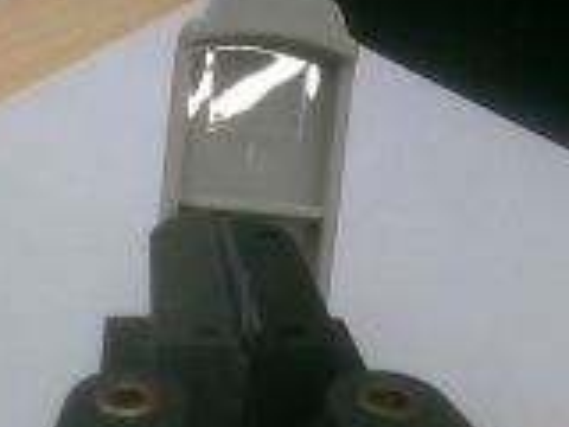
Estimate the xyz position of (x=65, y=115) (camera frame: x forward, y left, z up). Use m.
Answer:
(0.358, 0.104, 0.047)

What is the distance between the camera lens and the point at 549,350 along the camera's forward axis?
1.110 feet

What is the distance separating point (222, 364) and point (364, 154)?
0.330 metres

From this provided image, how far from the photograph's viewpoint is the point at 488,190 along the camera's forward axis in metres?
0.410

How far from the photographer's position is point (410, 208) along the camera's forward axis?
38.2 cm

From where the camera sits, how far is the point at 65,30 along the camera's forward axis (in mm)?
451

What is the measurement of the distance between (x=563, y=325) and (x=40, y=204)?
0.742 ft

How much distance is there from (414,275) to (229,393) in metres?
0.275

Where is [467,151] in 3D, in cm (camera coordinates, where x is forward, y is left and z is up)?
(43.0, -9.3, 3.2)

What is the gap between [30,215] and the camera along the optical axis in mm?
305

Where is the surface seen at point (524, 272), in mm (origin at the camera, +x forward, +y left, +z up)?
(370, -104, -27)

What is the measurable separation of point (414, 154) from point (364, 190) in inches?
1.83

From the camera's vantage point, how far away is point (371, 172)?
15.48 inches

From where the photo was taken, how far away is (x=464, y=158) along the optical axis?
16.66 inches

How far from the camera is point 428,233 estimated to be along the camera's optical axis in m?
0.372

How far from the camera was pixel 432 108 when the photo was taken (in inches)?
17.80
